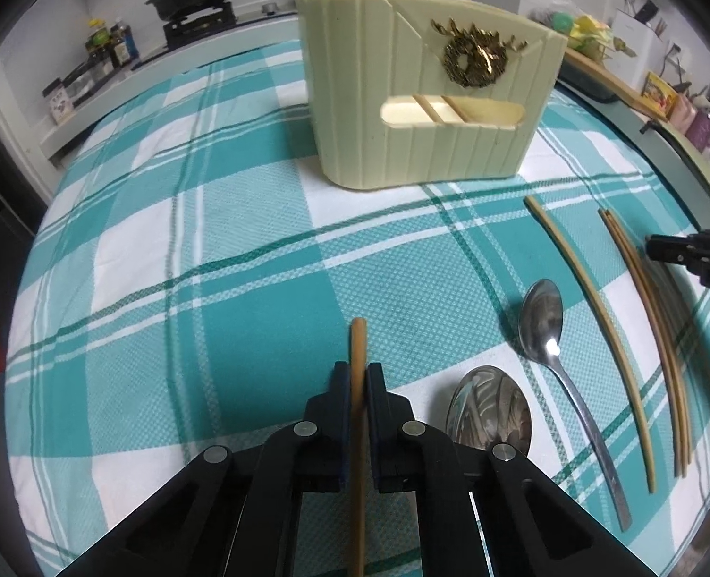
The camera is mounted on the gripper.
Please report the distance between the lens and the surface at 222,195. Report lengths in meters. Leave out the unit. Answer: 0.185
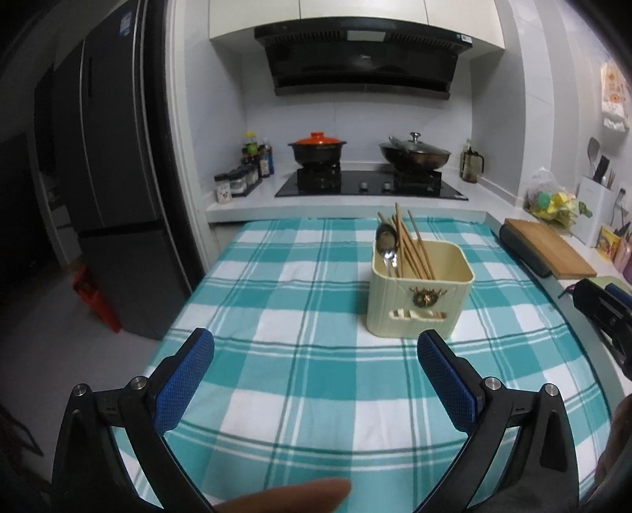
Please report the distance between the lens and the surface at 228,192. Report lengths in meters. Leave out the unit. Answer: 0.852
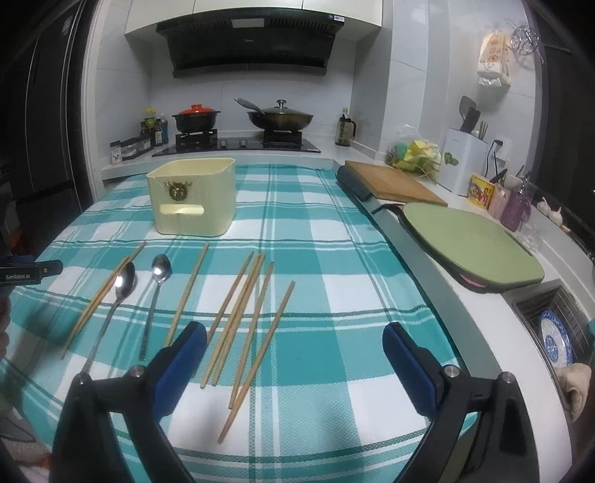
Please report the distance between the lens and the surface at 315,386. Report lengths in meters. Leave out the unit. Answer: 0.205
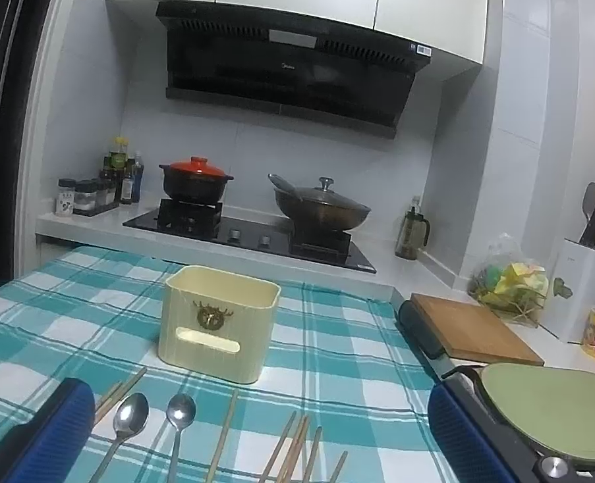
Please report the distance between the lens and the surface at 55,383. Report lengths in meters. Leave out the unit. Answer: 0.435
